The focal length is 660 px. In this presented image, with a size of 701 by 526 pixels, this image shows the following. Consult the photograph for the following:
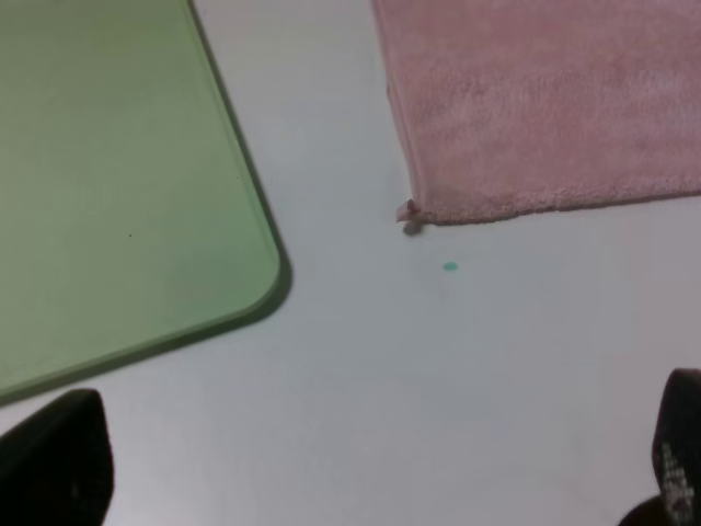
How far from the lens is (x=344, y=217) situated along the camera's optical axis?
42.9 cm

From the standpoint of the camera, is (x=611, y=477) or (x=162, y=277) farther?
(x=162, y=277)

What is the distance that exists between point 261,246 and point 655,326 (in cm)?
23.6

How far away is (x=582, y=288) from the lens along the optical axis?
39.5 centimetres

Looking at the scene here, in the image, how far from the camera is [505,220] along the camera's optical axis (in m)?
0.425

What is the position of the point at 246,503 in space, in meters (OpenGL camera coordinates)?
(-0.052, -0.122, -0.336)

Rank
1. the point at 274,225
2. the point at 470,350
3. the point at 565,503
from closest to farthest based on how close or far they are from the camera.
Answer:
1. the point at 565,503
2. the point at 470,350
3. the point at 274,225

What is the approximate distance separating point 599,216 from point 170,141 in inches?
11.46

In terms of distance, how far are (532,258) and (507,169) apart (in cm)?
6.4

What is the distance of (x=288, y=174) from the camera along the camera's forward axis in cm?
44.9

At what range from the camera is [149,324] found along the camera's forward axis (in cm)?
38.9

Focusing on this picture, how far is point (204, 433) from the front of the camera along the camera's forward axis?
1.168 ft

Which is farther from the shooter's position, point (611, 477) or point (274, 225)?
point (274, 225)

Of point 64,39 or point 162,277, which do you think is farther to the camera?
point 64,39

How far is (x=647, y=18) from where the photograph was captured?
19.37 inches

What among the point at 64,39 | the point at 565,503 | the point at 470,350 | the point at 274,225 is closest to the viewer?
the point at 565,503

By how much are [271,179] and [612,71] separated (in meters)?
0.249

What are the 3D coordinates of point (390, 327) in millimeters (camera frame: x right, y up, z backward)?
(23, -39, -386)

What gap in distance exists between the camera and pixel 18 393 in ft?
1.219

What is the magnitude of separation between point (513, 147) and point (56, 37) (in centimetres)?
36.3

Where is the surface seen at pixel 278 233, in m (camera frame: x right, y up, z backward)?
(-0.046, 0.017, -0.424)

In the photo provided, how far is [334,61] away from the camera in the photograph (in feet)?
1.666

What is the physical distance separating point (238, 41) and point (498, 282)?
0.931 feet
